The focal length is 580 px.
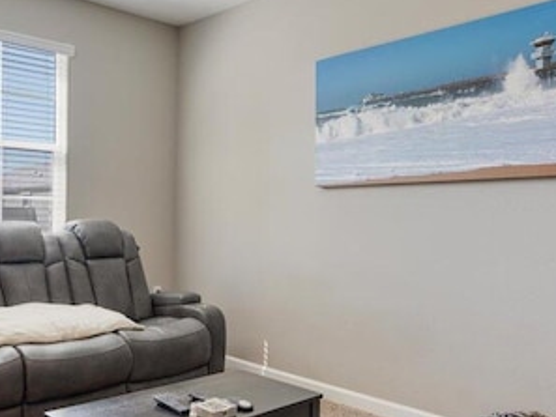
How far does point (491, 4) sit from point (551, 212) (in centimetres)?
107

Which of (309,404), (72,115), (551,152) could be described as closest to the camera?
(309,404)

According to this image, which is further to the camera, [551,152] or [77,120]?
[77,120]

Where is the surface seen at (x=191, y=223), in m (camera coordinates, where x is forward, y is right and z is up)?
(4.61, -0.70, -0.12)

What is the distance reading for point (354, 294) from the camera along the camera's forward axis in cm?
355

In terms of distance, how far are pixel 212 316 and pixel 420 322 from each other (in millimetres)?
1200

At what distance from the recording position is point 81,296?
346cm

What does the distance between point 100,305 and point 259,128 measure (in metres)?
1.65

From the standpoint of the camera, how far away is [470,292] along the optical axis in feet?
10.1

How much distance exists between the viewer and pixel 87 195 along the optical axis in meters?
4.18

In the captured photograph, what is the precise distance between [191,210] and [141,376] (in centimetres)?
182

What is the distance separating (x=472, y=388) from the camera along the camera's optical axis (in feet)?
10.0

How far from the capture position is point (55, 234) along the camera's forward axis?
3.58 m

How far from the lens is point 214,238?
4.42 metres

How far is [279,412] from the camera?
213 centimetres

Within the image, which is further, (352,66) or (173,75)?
(173,75)

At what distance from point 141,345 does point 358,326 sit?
1.31m

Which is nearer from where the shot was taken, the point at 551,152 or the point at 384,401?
the point at 551,152

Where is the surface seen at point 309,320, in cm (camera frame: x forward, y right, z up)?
(377, 19, -73)

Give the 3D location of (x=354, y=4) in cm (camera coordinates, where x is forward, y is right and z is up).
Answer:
(361, 44, 122)

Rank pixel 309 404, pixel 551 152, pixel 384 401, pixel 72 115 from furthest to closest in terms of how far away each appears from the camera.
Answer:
pixel 72 115 > pixel 384 401 > pixel 551 152 > pixel 309 404

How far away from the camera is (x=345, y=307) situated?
3.59 m

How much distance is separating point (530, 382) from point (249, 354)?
188 centimetres
